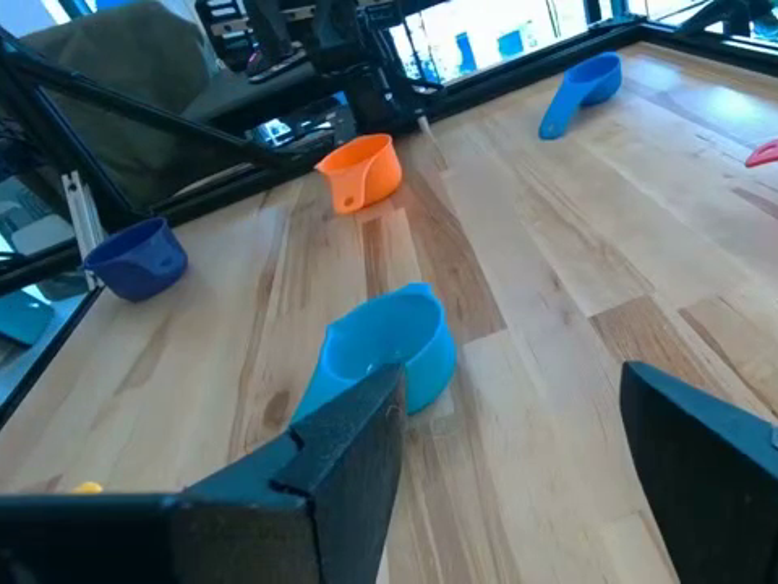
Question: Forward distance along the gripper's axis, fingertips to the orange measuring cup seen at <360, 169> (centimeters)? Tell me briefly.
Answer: 40.9 cm along the approach axis.

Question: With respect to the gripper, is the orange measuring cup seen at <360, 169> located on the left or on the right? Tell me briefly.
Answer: Left, judging by the image.

